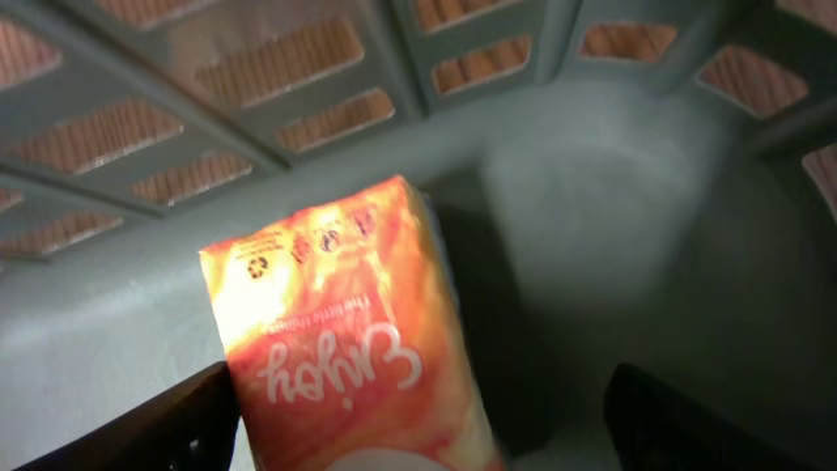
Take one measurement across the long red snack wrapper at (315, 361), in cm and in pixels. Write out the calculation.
Real size: about 4.5 cm
Opposite edges: (235, 385), (456, 320)
Apparent size = sqrt((456 - 235)^2 + (385 - 320)^2) = 230 px
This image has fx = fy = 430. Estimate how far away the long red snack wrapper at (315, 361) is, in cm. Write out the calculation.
Depth = focal length * real size / apparent size = 430 * 4.5 / 230 = 8.4 cm
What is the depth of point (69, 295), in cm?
12.9
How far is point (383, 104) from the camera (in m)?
0.10
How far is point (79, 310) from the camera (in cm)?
13.0
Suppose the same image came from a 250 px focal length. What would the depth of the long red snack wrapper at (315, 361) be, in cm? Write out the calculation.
Depth = focal length * real size / apparent size = 250 * 4.5 / 230 = 4.9 cm
